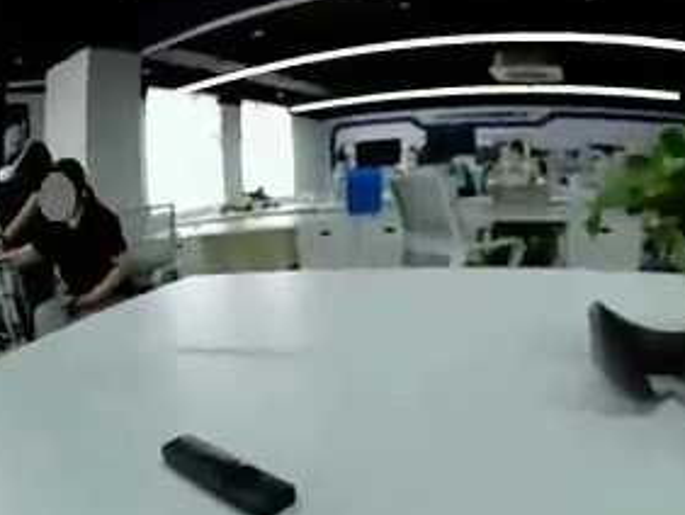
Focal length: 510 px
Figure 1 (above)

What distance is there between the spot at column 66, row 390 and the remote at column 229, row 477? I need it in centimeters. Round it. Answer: roughly 41 cm
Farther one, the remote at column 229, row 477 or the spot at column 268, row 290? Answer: the spot at column 268, row 290
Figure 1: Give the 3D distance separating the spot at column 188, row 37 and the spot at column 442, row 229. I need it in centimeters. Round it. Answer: roughly 355 cm
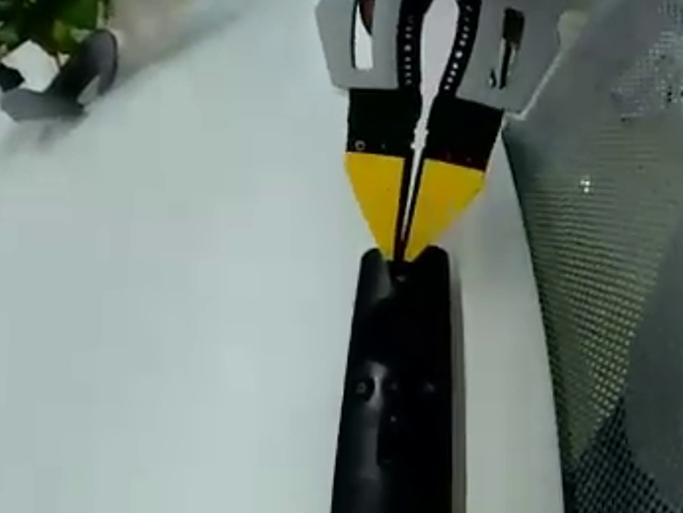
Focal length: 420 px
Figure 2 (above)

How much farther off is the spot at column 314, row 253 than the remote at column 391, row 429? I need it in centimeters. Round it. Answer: roughly 8 cm
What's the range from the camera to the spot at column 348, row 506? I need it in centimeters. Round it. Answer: roughly 11 cm
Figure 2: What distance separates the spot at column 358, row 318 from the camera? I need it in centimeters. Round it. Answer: roughly 15 cm
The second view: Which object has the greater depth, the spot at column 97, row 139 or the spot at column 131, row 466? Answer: the spot at column 97, row 139
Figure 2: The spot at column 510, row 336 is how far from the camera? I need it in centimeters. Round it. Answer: roughly 16 cm
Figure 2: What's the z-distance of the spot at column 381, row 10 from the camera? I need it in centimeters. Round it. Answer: roughly 12 cm
